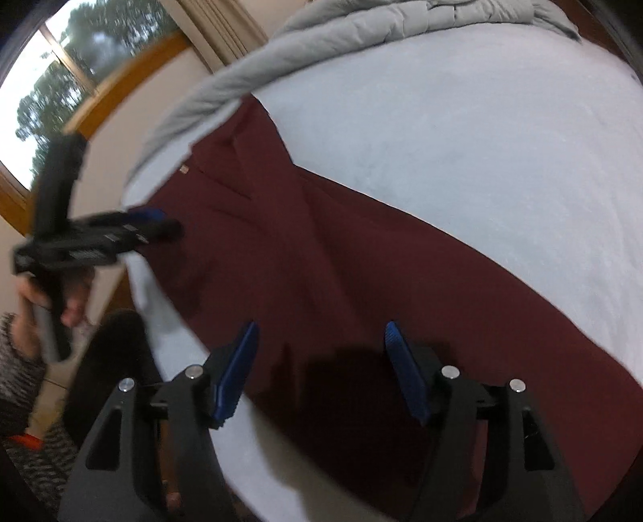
(1) I'd like the distance from the camera to the point at <379, 95>. Roughly is fine. Tell me briefly.
Solution: About 32 cm.
(2) Looking at this photo, what's the depth of the point at <416, 384>? Roughly is fine. Tell me briefly.
Solution: Maybe 7 cm.
(3) The point at <435, 76> — depth? Roughly is fine. Tell me briefly.
Solution: About 31 cm.
